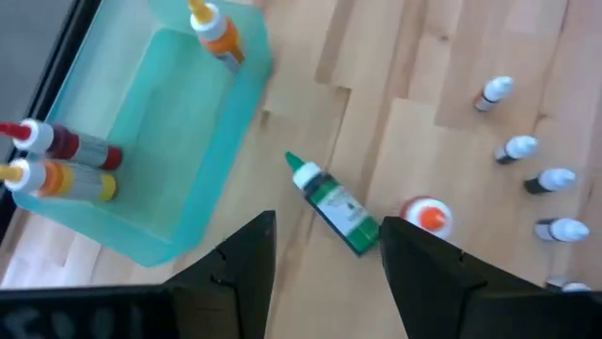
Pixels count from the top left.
**Tracing a straight line with your finger from the red bottle at [42, 137] toward the green bottle at [337, 206], do you move left or right?**
right

**If the orange-capped bottle at [212, 24] were pushed straight toward the green bottle at [337, 206], which way would it move from the camera's view, left or right?**
right

**If x increases rightward in the image, is the image x of the red bottle at [42, 137] minus the image x of the orange-capped bottle at [212, 24] negative or positive?**
negative

